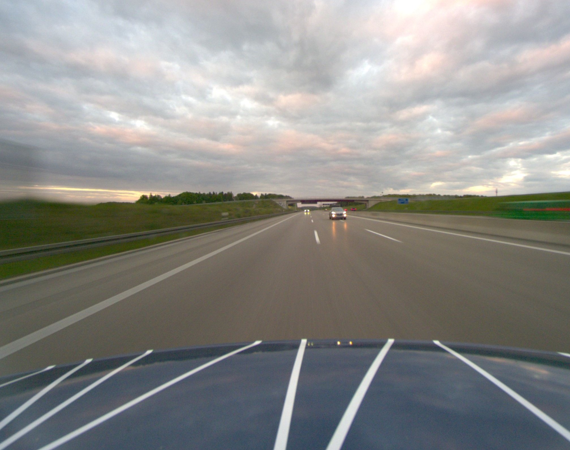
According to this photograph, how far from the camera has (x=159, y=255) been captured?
34.4ft

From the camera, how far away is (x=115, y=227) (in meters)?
14.3

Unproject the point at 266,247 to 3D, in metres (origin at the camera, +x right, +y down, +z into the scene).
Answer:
(-0.75, 0.96, 11.49)

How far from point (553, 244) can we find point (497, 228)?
2.99m

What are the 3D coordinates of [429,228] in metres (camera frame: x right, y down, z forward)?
(10.42, 0.23, 17.66)

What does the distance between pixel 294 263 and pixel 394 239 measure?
6.77 m

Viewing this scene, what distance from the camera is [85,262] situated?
9210 mm

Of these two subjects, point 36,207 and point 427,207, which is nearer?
point 36,207

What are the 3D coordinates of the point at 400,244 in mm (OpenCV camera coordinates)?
(4987, 829, 10706)

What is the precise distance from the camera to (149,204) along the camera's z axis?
1887 centimetres

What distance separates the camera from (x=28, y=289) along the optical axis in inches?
256

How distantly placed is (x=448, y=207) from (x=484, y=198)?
8.94 meters

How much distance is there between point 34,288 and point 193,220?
649 inches

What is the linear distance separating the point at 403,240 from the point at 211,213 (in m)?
21.4

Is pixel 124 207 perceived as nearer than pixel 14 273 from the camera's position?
No

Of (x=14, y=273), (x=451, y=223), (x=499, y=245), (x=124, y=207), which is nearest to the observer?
(x=14, y=273)

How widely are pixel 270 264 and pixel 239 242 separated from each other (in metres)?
5.94

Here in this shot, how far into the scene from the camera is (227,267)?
7833 millimetres

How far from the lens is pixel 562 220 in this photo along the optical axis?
15.1m

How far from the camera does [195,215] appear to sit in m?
24.5

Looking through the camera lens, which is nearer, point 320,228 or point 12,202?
point 12,202

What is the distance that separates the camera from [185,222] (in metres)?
21.1

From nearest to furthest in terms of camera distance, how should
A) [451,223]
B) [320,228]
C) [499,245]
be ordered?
[499,245]
[451,223]
[320,228]
